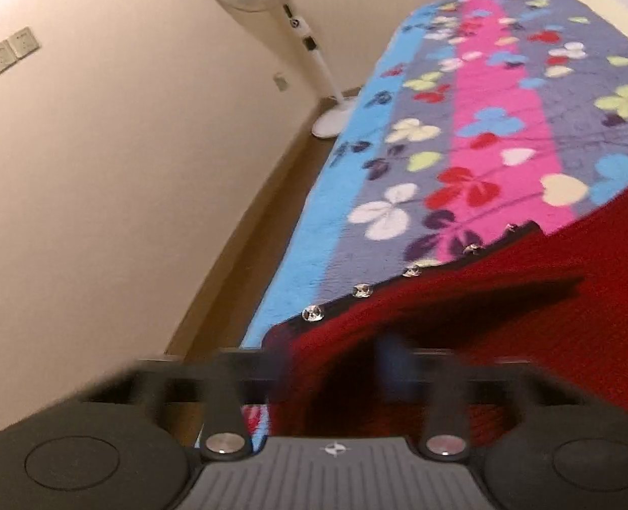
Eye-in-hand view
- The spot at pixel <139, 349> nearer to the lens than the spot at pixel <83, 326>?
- no
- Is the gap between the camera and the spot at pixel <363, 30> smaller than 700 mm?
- no
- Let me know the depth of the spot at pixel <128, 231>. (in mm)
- approximately 1083 mm
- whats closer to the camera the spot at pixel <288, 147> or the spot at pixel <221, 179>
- the spot at pixel <221, 179>
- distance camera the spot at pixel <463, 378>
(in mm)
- approximately 85 mm
